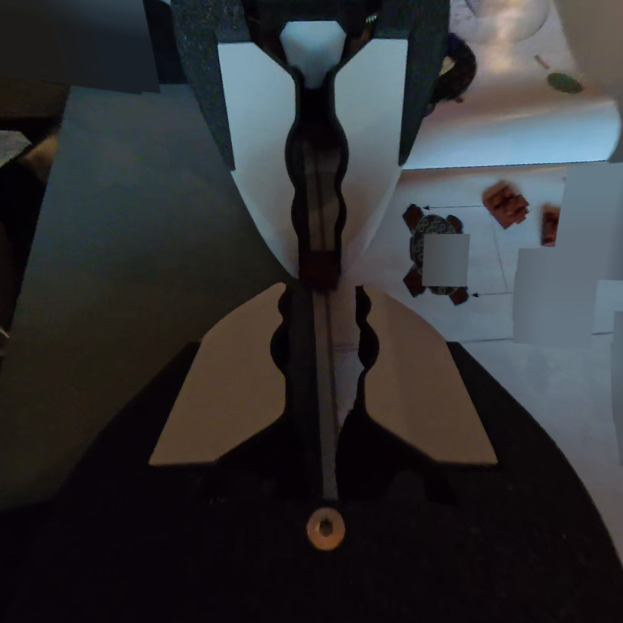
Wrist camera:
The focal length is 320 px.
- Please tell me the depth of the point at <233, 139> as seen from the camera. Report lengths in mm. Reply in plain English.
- Relative to the camera, the point at <233, 139> sits at a depth of 124mm.
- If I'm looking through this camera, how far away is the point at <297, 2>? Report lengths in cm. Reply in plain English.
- In this image, the depth of the point at <297, 2> is roughly 10.4cm.
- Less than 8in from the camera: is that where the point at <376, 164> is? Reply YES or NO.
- YES
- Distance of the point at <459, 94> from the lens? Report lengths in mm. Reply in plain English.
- Looking through the camera, the point at <459, 94> is about 187mm away.
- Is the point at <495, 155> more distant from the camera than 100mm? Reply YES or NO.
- YES
